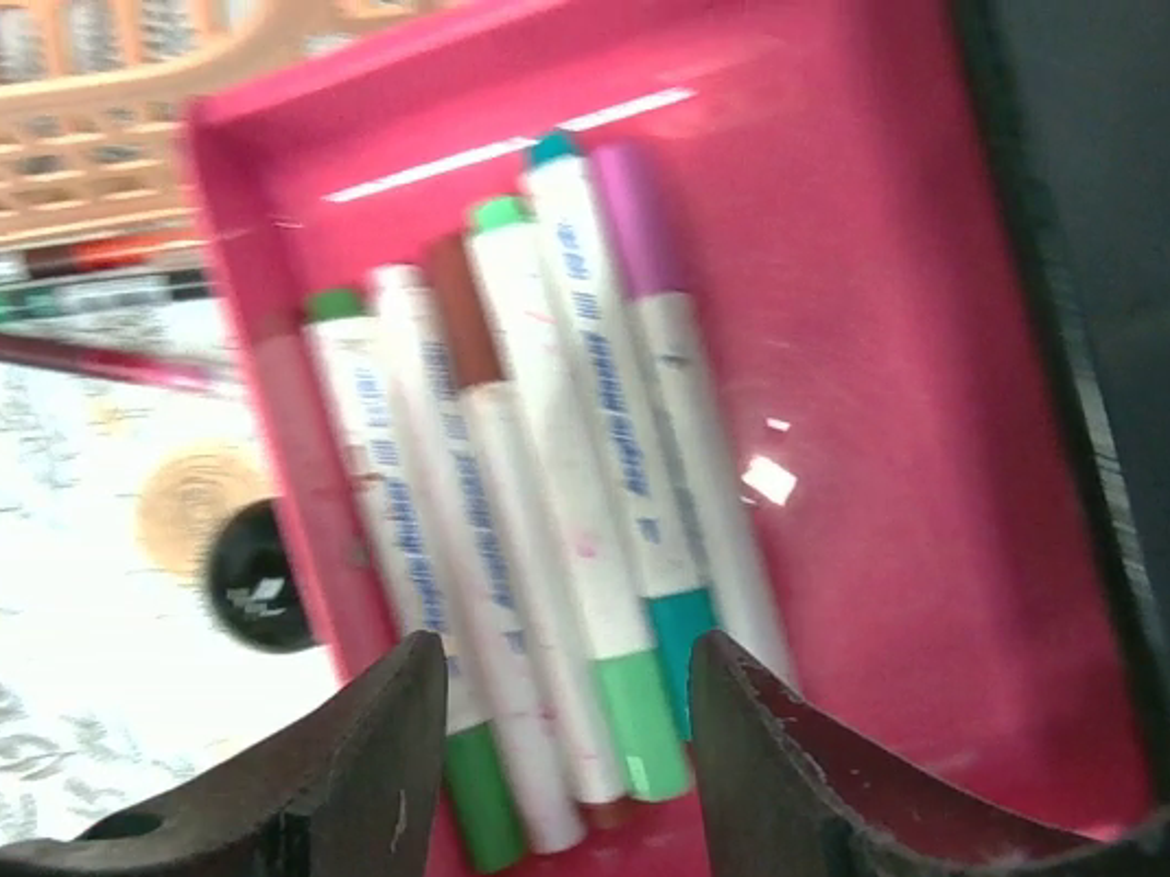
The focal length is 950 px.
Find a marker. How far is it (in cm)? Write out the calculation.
Pixel: (565, 480)
Edge pixels: (488, 203), (651, 800)
Size in the image = √((651 − 488)² + (800 − 203)²) = 619 px
Real size ≈ 12.4 cm
Distance from the camera = focal length × real size / size in the image = 950 × 12.4 / 619 = 19.0 cm
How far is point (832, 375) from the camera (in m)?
0.19
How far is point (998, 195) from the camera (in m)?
0.14
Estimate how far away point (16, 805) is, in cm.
29.7
